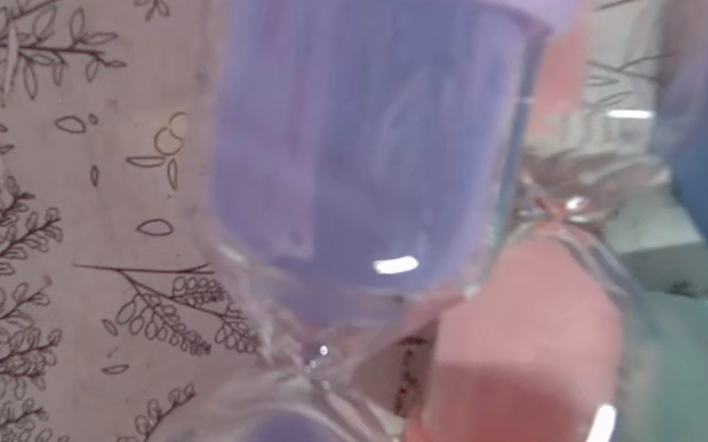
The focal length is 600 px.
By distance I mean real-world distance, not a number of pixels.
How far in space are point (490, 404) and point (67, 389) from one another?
0.246 ft

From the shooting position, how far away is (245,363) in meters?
0.12

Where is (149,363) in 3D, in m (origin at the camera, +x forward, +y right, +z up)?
(0.113, -0.040, -0.025)

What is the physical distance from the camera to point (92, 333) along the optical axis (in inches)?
4.27

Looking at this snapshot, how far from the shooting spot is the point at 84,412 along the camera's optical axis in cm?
11.1

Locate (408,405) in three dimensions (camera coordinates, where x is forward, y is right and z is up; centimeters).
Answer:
(12.9, 1.0, -3.4)

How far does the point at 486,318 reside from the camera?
106 millimetres

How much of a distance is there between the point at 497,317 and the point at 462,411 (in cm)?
1.5

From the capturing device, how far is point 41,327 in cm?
10.6

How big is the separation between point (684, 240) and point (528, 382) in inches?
2.33

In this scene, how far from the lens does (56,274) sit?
104 mm

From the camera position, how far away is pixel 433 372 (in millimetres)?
109

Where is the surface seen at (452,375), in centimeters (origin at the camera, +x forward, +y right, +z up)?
(10.4, 1.5, -2.3)

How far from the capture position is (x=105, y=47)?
9.9cm

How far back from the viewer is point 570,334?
0.350 feet

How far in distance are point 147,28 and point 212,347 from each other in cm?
5.8
